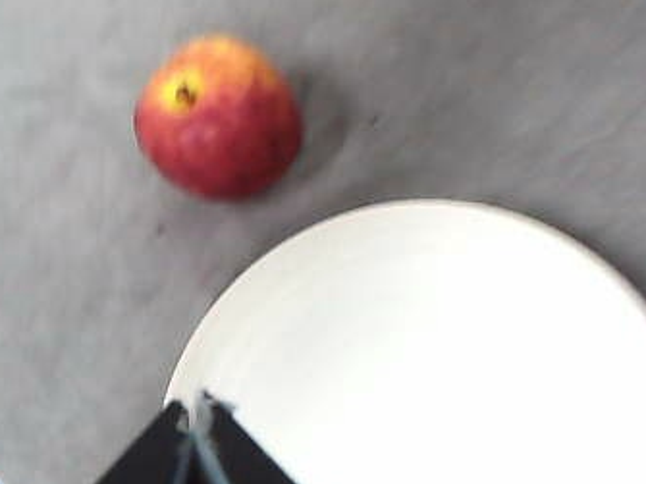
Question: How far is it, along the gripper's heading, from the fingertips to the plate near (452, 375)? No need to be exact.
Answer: Roughly 19 centimetres ahead of the tips.

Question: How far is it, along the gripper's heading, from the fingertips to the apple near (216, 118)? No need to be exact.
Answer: Roughly 26 centimetres ahead of the tips.

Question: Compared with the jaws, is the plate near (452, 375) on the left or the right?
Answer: It's right for the plate near (452, 375).

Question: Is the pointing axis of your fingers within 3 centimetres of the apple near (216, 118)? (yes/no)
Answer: Yes

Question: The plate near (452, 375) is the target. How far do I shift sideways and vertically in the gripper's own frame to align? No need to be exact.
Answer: Go 10 centimetres right and 10 centimetres down.

